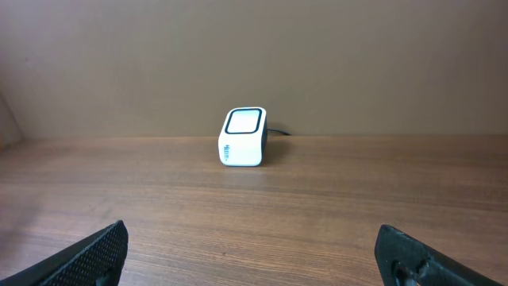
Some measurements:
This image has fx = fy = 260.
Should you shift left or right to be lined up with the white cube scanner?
left
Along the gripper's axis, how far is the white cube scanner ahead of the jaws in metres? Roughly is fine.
0.40
